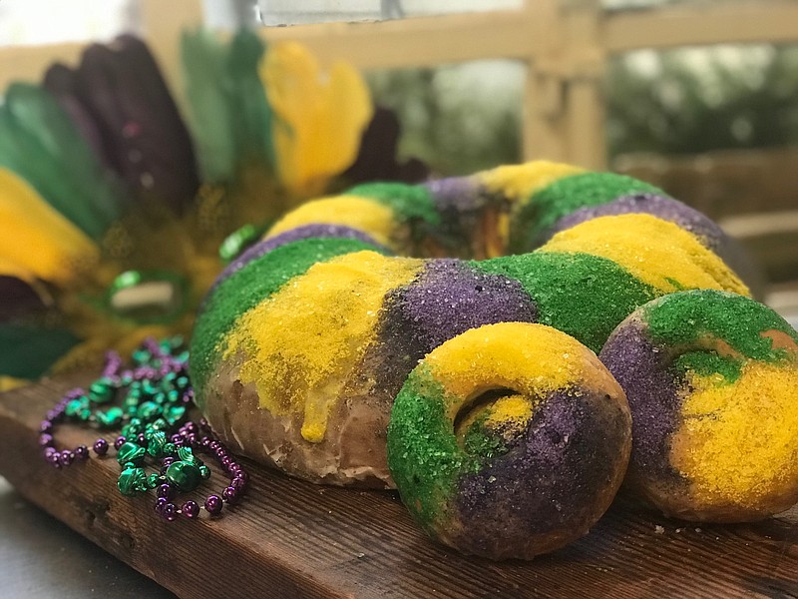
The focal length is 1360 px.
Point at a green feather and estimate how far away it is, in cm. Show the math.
Pixel: (208, 105)
Endpoints: (199, 29), (220, 181)
Span in the image = sqrt((220 - 199)^2 + (181 - 29)^2) = 153 px
True span ≈ 12.1 cm
Depth = focal length * true span / span in the image = 1360 * 12.1 / 153 = 107.6 cm
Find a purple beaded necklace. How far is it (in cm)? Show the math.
Pixel: (147, 429)
Endpoints: (91, 383), (236, 501)
Span in the image = sqrt((236 - 91)^2 + (501 - 383)^2) = 187 px
True span ≈ 11.3 cm
Depth = focal length * true span / span in the image = 1360 * 11.3 / 187 = 82.2 cm
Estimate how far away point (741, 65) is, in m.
1.509
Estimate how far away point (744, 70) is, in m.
1.512
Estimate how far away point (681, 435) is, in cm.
65.4
